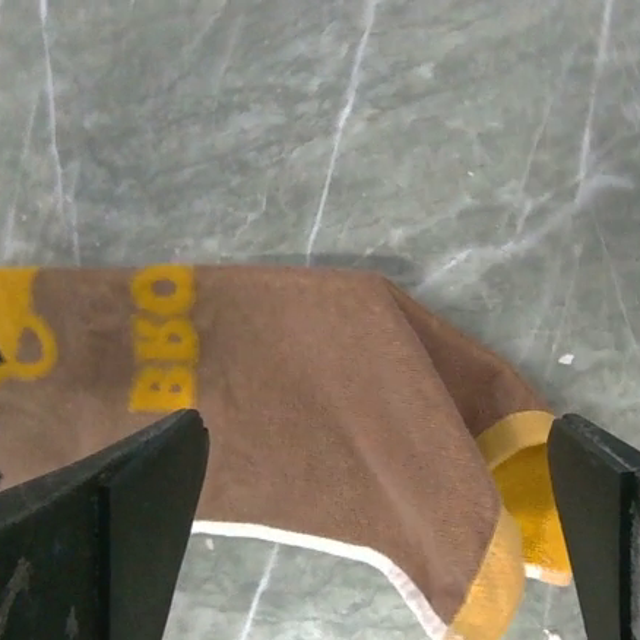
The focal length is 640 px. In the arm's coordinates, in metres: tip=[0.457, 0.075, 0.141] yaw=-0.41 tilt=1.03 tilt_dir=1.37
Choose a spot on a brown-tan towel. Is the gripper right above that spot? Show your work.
Brown-tan towel: pixel (366, 412)
Where the gripper would land: (463, 426)
Gap right in the picture ≈ -0.046 m
Gap up in the picture ≈ 0.006 m
Picture right, in the arm's axes = (cos(yaw), sin(yaw)) = (cos(-0.41), sin(-0.41)) = (0.917, -0.399)
Picture up, in the arm's axes = (-sin(yaw), cos(yaw)) = (0.399, 0.917)
Move = gap right · picture right + gap up · picture up = -0.046 · (0.917, -0.399) + 0.006 · (0.399, 0.917) = (-0.040, 0.024) m
New position = tip + move = (0.457, 0.075) + (-0.040, 0.024) = (0.417, 0.099) m
Distance to move = √((-0.040)² + 0.024²) = 0.047 m
Lined up (within 0.02 m)? 0.047 ≥ 0.02, so no
